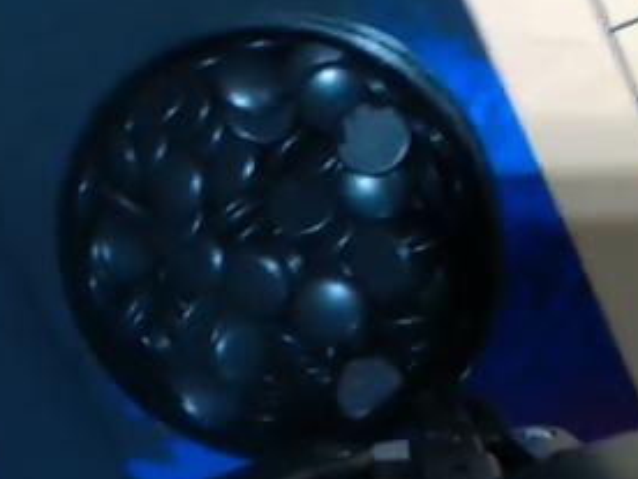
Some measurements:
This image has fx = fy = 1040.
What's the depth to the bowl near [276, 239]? Approximately 30.5 cm
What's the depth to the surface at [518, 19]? Approximately 32.1 cm
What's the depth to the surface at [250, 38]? Approximately 29.2 cm
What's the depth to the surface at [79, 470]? Approximately 37.6 cm
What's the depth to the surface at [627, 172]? Approximately 32.8 cm
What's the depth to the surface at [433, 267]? Approximately 29.6 cm
